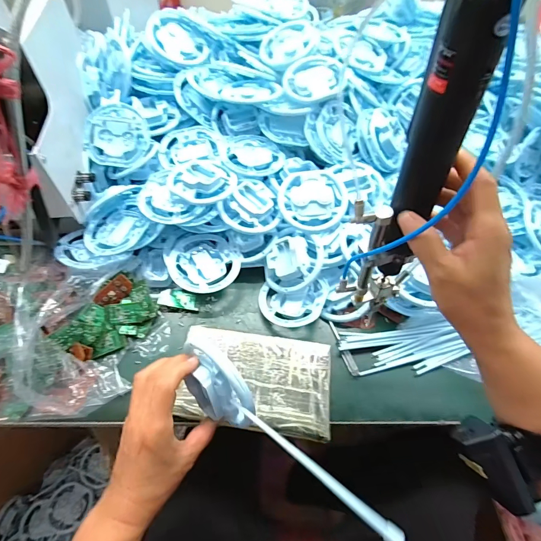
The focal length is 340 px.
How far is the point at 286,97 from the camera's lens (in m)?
0.567

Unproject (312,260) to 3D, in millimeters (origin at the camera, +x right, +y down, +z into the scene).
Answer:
(62, -15, 502)

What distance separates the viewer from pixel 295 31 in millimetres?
617

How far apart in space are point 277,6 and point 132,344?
740mm

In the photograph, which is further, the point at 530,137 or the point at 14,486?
the point at 14,486

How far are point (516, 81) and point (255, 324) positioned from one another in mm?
627

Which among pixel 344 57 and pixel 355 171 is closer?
pixel 355 171

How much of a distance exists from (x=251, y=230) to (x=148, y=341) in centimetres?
22.3

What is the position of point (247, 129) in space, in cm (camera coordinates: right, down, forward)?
(-4.0, -24.9, 59.5)

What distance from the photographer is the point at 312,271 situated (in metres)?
0.497

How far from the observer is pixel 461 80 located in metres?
0.198

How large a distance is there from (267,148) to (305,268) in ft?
0.750

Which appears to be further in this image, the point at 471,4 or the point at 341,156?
the point at 341,156

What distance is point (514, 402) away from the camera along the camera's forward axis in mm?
260

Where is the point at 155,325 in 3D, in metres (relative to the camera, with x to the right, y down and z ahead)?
(-0.171, 0.083, 0.501)

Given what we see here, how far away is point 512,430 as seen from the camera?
26.4 centimetres

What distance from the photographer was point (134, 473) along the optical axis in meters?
0.289

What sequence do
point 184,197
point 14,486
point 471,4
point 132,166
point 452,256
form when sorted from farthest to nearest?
point 14,486
point 132,166
point 184,197
point 452,256
point 471,4

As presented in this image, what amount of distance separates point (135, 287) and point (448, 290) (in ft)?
1.392

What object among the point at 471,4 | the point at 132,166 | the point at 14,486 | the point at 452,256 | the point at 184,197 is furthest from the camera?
the point at 14,486

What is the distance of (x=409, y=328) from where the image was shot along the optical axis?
1.613 feet

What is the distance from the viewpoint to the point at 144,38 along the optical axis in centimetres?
58.0

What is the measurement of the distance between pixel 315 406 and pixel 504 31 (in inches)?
15.44
